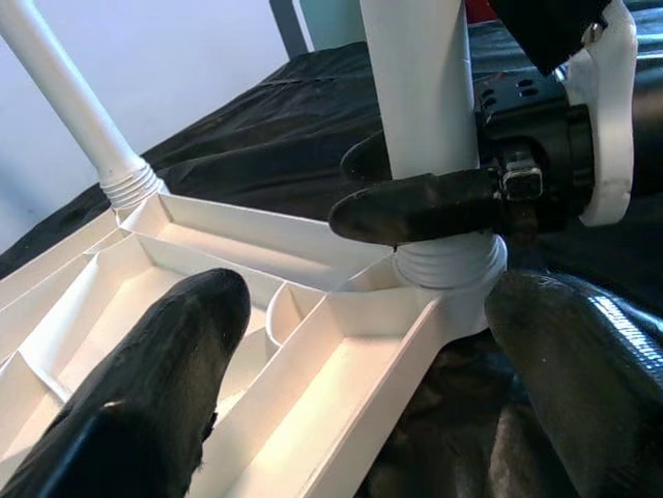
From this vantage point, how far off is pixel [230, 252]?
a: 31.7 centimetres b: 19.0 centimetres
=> a
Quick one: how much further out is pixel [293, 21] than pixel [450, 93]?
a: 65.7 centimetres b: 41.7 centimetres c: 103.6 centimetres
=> a
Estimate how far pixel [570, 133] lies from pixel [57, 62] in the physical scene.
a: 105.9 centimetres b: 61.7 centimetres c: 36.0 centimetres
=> c
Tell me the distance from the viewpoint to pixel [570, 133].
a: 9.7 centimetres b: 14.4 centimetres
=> b
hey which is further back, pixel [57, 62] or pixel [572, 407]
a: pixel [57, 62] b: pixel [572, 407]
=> a
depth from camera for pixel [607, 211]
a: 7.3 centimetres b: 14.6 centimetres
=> b
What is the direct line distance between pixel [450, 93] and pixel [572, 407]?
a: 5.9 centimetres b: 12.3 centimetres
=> b
